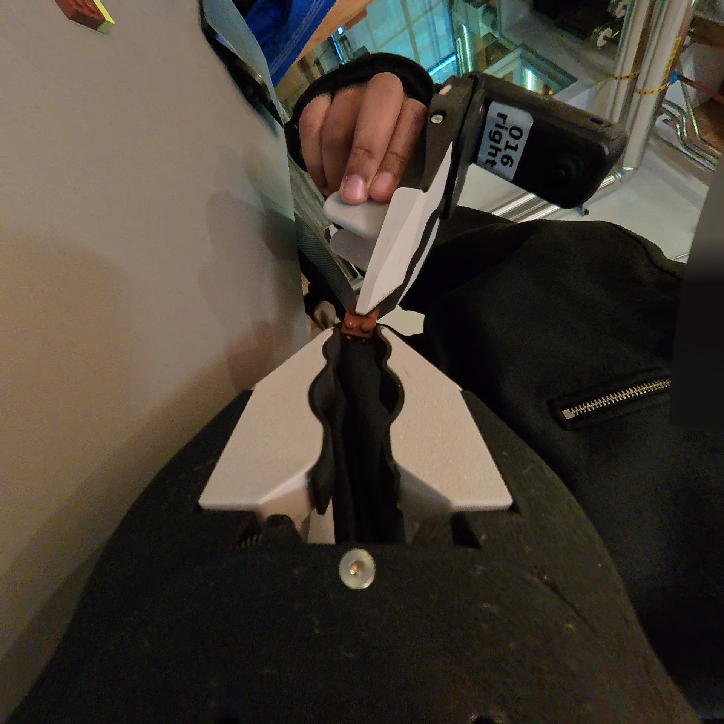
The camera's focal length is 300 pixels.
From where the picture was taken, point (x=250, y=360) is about 16.5 centimetres away.
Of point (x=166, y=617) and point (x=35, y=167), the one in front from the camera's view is point (x=166, y=617).
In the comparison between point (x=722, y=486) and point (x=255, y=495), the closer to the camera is point (x=255, y=495).
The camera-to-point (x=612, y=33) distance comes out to 232.2 centimetres.
